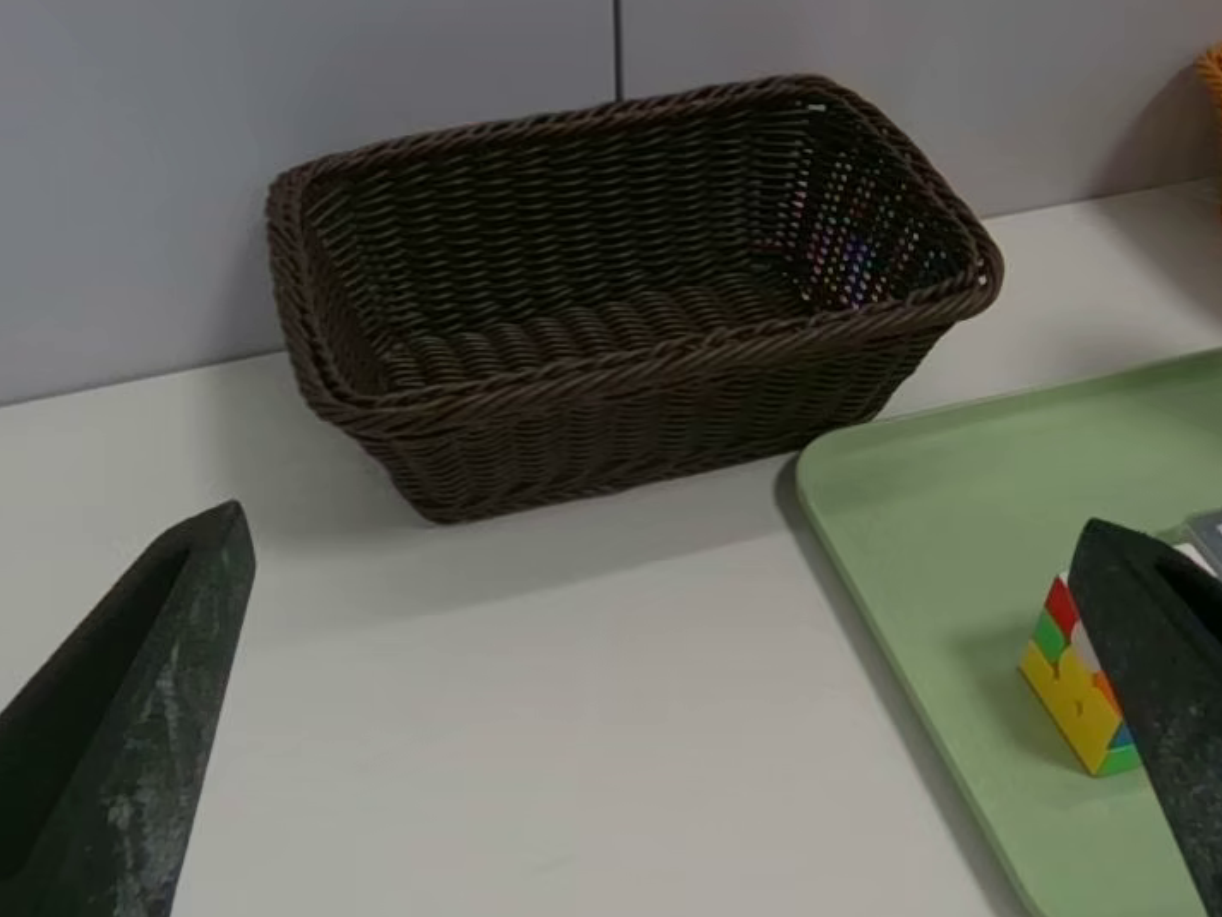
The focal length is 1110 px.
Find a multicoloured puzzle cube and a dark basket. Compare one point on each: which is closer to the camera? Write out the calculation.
Multicoloured puzzle cube: at (1060, 665), depth ~ 40.9 cm
Dark basket: at (633, 288), depth ~ 59.9 cm
Comparison: 40.9 < 59.9
Closer: multicoloured puzzle cube
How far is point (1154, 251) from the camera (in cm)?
63.0
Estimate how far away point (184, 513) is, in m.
0.530
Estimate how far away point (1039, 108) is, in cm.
61.4
